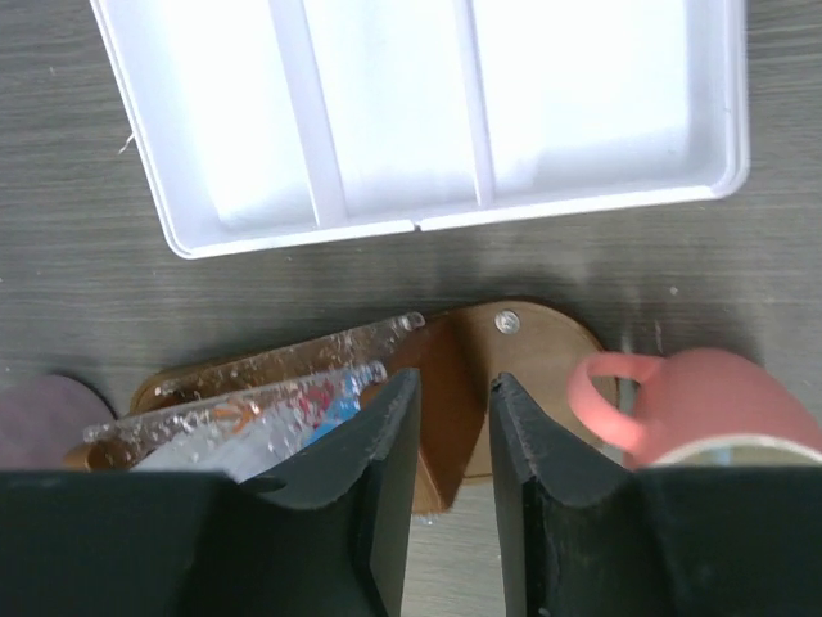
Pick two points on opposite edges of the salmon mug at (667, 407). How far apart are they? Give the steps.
Physical span: about 8.8 cm
Edges: (572, 409), (803, 406)
Apparent span = sqrt((803 - 572)^2 + (409 - 406)^2) = 231 px
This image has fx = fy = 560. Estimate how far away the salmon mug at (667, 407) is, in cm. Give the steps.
Distance from the camera = focal length * physical span / apparent span = 560 * 8.8 / 231 = 21.3 cm
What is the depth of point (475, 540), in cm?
35.7
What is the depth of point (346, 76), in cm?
27.0
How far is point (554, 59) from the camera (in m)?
0.247
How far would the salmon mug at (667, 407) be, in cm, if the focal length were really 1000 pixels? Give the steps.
Distance from the camera = focal length * physical span / apparent span = 1000 * 8.8 / 231 = 38.1 cm
